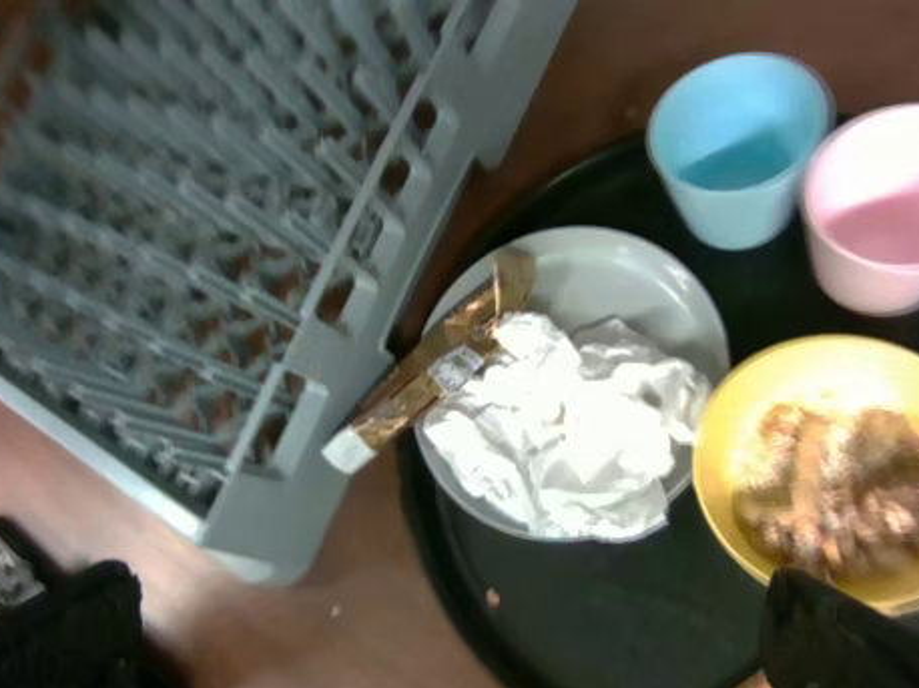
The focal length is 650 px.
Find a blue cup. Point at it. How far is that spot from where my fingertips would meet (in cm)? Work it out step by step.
Where the fingertips would meet: pixel (444, 598), depth ≈ 9.5 cm
Blue cup: pixel (743, 117), depth ≈ 33.5 cm
Ahead = object depth − fingertip depth = 33.5 − 9.5 = 24.0 cm
Right of the fingertips ≈ 15.5 cm
Down from the fingertips ≈ -16.0 cm
Distance = √(ahead² + right² + down²) = √(24.0² + 15.5² + (-16.0)²) = 32.7 cm
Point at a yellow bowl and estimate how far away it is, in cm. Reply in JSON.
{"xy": [855, 370], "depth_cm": 30.4}
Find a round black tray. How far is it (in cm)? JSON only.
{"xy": [615, 638], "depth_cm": 34.3}
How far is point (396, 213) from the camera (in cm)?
40.2
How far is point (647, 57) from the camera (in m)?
0.44
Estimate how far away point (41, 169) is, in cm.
60.1
